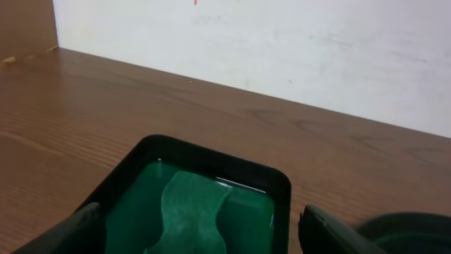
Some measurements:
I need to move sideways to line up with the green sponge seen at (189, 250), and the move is 0.012 m left.
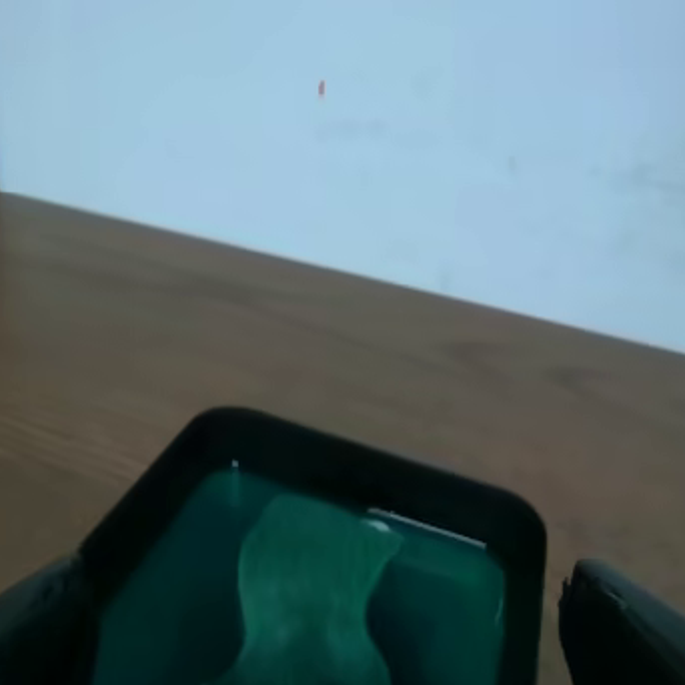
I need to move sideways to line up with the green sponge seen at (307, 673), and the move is 0.008 m left.
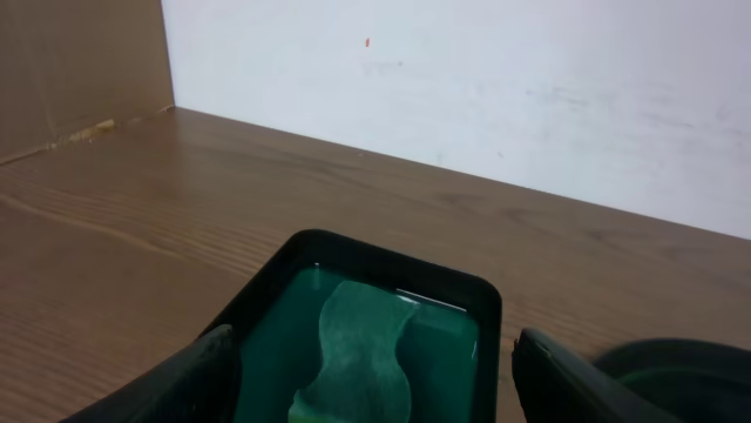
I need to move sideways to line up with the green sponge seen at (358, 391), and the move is 0.012 m left.
